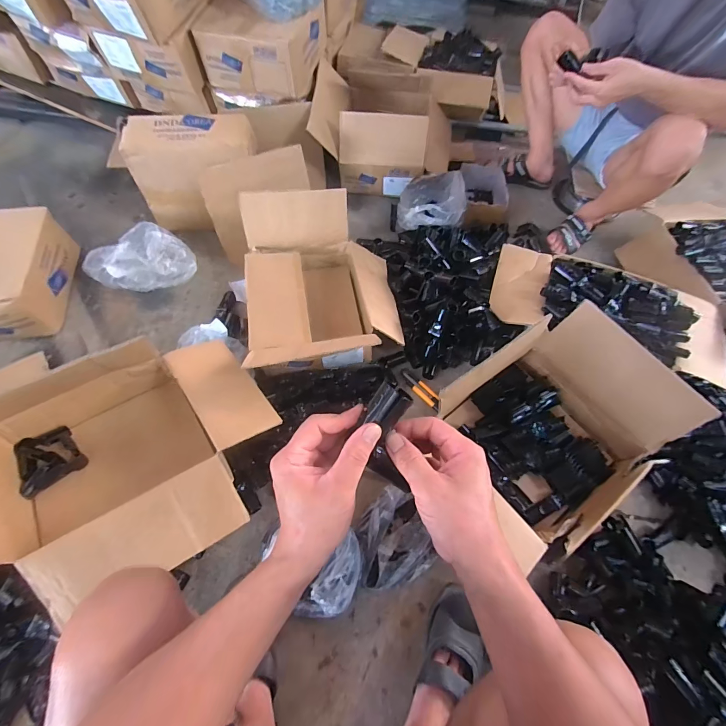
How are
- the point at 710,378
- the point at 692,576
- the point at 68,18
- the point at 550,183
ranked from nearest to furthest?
the point at 692,576, the point at 710,378, the point at 68,18, the point at 550,183

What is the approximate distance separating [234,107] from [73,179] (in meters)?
0.610

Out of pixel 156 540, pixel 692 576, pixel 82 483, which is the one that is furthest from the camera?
pixel 692 576

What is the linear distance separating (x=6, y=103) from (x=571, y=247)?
2081 millimetres

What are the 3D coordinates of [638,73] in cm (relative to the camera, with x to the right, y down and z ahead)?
(60.3, -63.4, 80.2)

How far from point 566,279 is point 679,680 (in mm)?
780

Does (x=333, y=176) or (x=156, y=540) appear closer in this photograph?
(x=156, y=540)

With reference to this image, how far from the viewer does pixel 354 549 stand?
0.701 m

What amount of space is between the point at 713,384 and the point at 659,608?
52.4cm

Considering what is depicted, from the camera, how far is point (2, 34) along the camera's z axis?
1133 millimetres

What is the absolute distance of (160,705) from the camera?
0.273 meters

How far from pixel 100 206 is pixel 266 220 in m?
0.720

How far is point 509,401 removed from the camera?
819 millimetres

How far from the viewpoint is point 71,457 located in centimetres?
71.0

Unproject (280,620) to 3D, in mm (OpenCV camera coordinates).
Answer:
(-70, 219, 311)

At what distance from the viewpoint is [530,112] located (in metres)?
1.280

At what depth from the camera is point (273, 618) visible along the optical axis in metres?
0.305

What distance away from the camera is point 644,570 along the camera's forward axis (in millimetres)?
727

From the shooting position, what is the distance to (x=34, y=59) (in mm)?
1187

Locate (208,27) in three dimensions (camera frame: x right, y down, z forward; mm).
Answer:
(-430, -933, 1017)

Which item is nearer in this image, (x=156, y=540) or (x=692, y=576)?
(x=156, y=540)

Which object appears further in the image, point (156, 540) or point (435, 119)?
point (435, 119)

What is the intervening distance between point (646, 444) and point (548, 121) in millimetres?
1143
